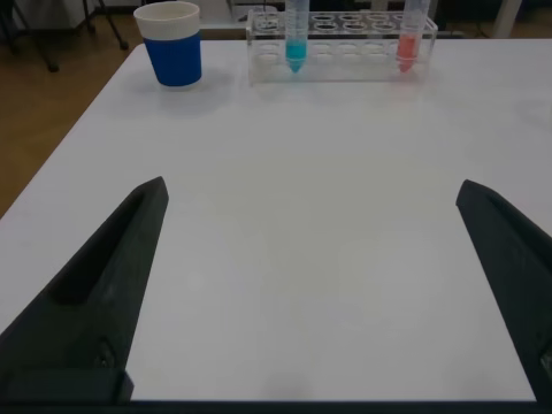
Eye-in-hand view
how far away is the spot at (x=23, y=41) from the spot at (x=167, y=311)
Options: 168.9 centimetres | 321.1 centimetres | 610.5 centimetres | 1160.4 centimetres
321.1 centimetres
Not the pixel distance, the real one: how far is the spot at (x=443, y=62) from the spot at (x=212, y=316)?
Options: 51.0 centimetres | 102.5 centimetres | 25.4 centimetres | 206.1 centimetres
51.0 centimetres
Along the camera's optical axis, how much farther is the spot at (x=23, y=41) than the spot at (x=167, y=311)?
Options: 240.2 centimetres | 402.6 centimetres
240.2 centimetres
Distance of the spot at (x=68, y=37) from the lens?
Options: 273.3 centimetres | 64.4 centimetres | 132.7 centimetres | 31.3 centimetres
273.3 centimetres
